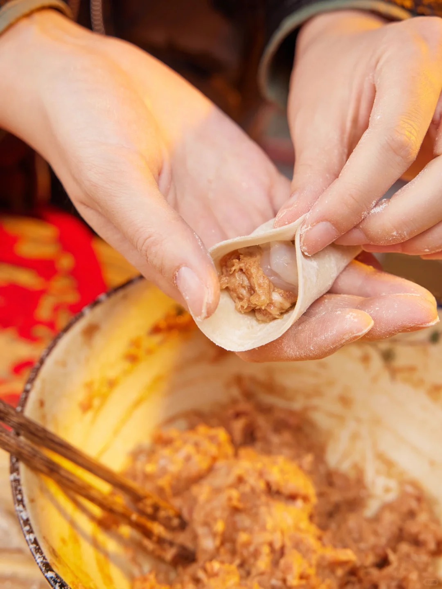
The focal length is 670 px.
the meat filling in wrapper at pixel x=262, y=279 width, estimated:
0.030 m
